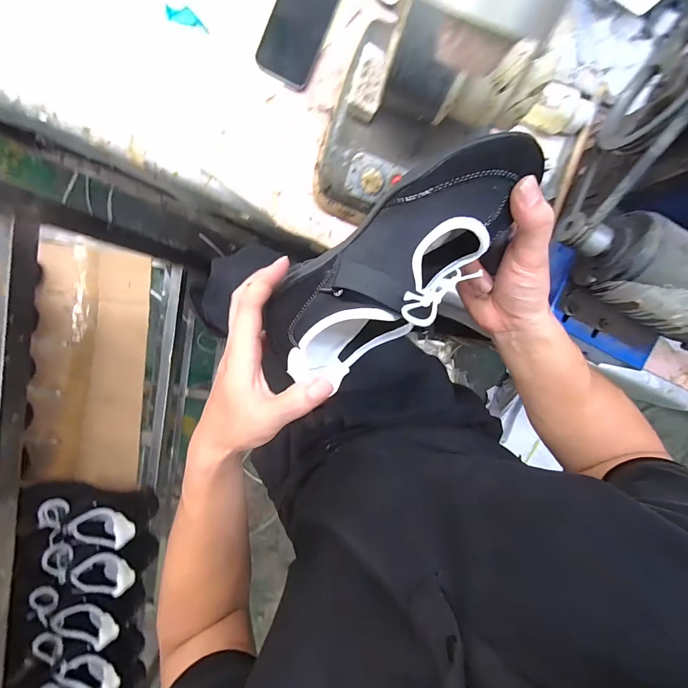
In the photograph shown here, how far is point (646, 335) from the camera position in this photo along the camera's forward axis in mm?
395

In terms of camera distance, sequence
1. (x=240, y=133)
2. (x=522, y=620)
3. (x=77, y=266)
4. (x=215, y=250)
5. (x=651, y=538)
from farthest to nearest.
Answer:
(x=215, y=250) > (x=77, y=266) > (x=240, y=133) > (x=651, y=538) > (x=522, y=620)

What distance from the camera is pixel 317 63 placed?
1.376 ft

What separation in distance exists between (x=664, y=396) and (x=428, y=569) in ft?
1.731

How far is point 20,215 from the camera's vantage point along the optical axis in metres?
0.305

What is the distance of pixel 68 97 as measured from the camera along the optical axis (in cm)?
42.2

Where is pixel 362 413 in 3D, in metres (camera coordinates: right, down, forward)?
(0.026, 0.102, 0.483)

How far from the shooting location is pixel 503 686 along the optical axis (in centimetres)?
15.7

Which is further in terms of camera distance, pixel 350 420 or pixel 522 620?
pixel 350 420

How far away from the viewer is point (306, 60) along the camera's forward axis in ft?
1.367

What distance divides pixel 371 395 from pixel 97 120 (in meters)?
0.514

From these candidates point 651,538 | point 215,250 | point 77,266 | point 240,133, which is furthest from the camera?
point 215,250

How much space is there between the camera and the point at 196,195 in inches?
18.36

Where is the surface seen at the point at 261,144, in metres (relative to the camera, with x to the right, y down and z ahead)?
(-0.110, -0.266, 0.440)

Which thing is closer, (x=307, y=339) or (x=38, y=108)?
(x=307, y=339)

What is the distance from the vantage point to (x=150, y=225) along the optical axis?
1054 mm

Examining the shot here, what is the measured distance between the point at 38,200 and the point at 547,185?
0.595 meters

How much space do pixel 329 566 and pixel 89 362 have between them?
0.640 metres

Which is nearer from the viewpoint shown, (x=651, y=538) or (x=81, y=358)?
(x=651, y=538)

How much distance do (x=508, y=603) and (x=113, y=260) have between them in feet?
2.481

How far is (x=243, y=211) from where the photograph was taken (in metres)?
0.462

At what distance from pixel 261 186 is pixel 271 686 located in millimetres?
499

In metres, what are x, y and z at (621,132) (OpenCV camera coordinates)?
(0.280, -0.214, 0.333)
